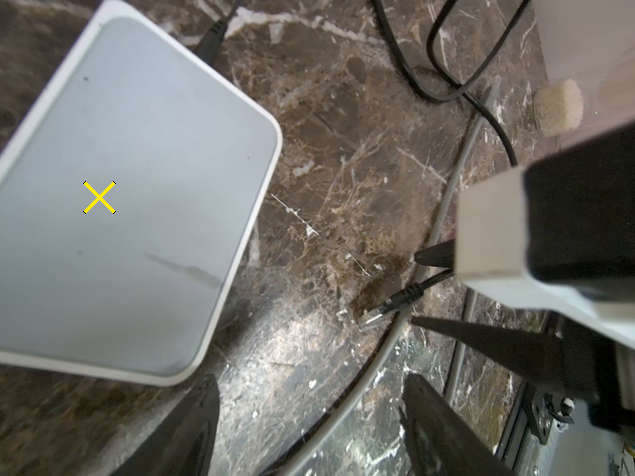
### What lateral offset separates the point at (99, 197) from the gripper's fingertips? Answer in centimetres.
About 6.2 centimeters left, I think.

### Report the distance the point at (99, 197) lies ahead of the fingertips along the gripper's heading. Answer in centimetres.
That'd be 1.6 centimeters.

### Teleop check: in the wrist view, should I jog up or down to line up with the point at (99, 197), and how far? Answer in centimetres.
Jog 6.2 centimeters up.

